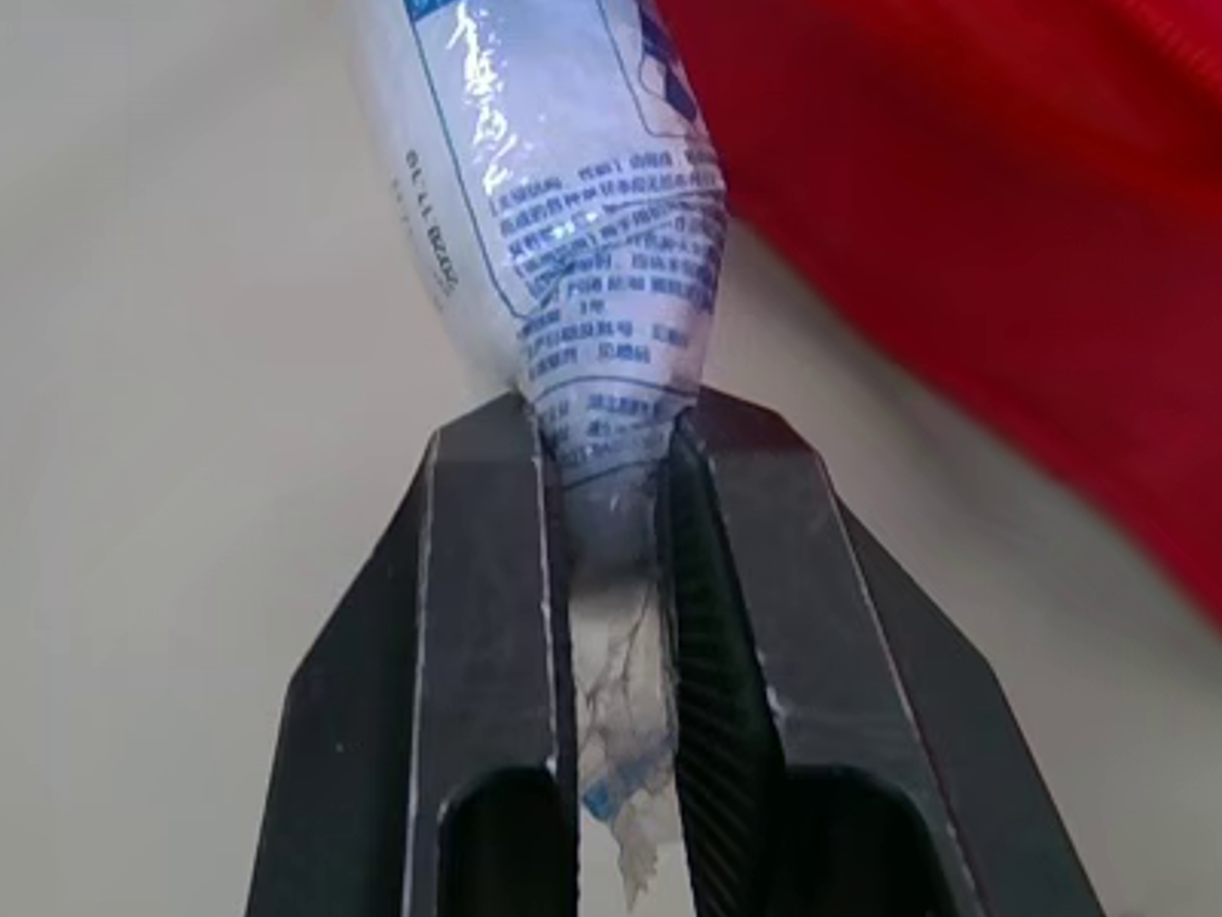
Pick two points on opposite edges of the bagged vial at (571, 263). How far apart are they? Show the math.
Physical span ≈ 2.4 cm
Opposite edges: (440, 305), (726, 215)
Span in pixels = √((726 - 440)² + (305 - 215)²) = 300 px
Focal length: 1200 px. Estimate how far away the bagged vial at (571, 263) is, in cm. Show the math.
Distance from the camera = focal length · physical span / span in pixels = 1200 · 2.4 / 300 = 9.6 cm
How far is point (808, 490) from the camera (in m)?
0.076
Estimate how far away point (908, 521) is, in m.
0.133
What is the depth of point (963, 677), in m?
0.065
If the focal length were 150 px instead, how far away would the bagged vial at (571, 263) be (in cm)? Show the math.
Distance from the camera = focal length · physical span / span in pixels = 150 · 2.4 / 300 = 1.2 cm
